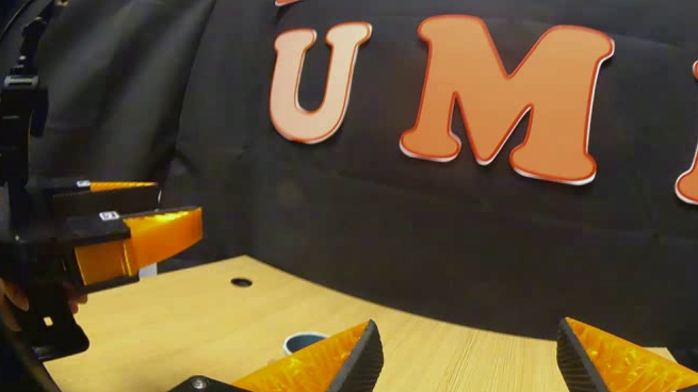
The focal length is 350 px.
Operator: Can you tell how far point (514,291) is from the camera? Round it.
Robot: Roughly 54 centimeters
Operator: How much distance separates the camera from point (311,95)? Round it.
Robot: Roughly 73 centimeters
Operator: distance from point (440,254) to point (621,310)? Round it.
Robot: Roughly 37 centimeters
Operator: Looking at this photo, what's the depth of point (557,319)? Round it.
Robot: Roughly 51 centimeters
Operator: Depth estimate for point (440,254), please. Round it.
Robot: Roughly 61 centimeters
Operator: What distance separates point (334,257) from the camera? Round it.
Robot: Roughly 76 centimeters
